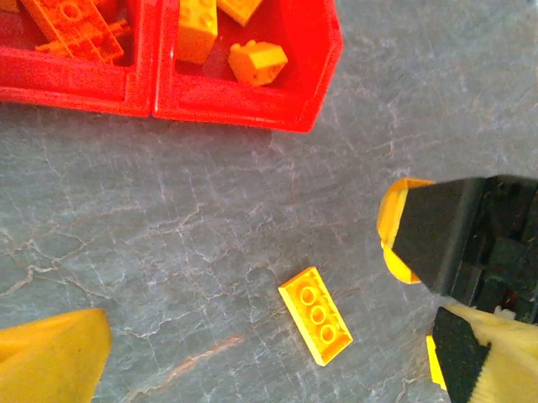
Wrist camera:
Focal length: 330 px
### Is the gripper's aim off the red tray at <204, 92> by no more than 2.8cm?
No

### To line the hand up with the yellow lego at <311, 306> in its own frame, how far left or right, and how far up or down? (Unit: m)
0.032m to the right; 0.107m down

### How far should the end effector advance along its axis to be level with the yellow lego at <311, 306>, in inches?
Approx. 4.8in

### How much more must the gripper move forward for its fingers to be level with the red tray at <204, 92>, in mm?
Approx. 154mm

